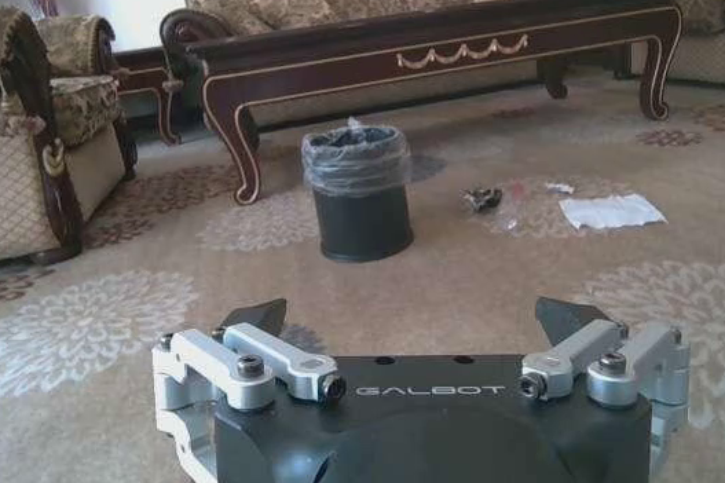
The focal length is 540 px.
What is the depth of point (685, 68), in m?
2.481
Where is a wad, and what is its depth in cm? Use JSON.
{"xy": [483, 200], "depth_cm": 138.0}
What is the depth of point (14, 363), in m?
0.999
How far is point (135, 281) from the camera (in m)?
1.278
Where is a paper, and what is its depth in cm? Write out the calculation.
Position in the image: (611, 211)
Opposite edges: (564, 215), (658, 209)
Span in pixels = √((658 - 564)² + (215 - 209)²) = 94 px
Real span ≈ 21.4 cm
Distance = focal length × real span / span in pixels = 540 × 21.4 / 94 = 122.9 cm
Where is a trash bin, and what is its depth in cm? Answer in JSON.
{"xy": [356, 190], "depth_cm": 116.4}
